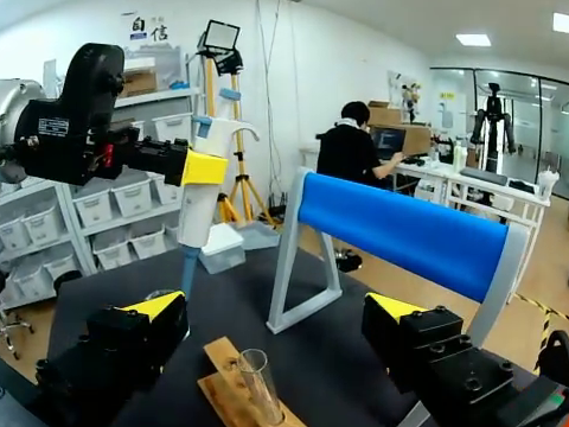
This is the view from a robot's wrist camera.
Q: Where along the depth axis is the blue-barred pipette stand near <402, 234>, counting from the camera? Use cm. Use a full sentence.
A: The blue-barred pipette stand near <402, 234> has a depth from the camera of 22.7 cm.
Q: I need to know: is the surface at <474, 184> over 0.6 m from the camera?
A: Yes
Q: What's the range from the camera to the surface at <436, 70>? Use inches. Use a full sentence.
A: The range from the camera to the surface at <436, 70> is 170.1 in.
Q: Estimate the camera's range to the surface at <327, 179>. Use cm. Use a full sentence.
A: From the viewpoint of this photo, the surface at <327, 179> is 31.0 cm away.
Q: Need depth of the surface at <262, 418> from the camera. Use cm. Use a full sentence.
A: The depth of the surface at <262, 418> is 18.7 cm.
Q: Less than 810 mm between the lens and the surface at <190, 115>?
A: No
